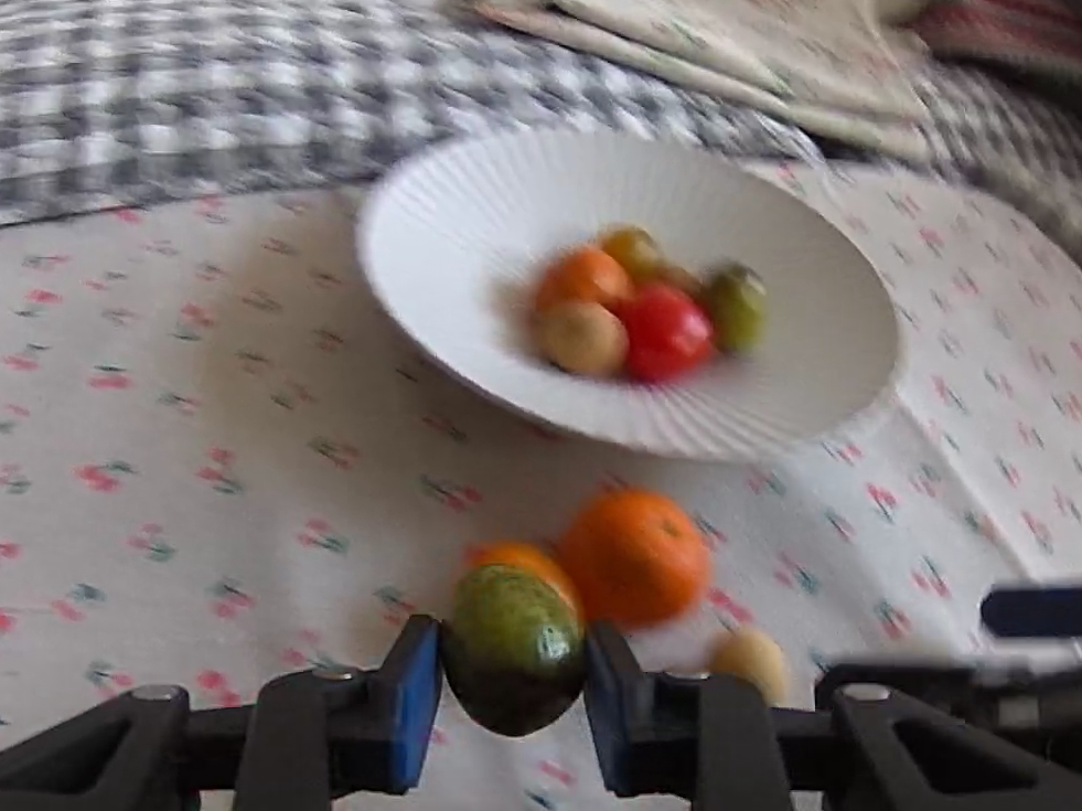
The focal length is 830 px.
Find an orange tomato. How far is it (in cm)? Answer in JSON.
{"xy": [631, 550], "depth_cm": 22.0}
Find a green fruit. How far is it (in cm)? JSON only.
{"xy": [735, 300], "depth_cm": 30.3}
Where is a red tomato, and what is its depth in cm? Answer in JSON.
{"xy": [667, 326], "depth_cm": 29.4}
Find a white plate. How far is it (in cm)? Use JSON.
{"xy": [459, 231], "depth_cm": 33.1}
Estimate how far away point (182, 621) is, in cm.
22.0
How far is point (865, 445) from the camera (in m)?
0.310
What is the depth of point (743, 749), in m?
0.083
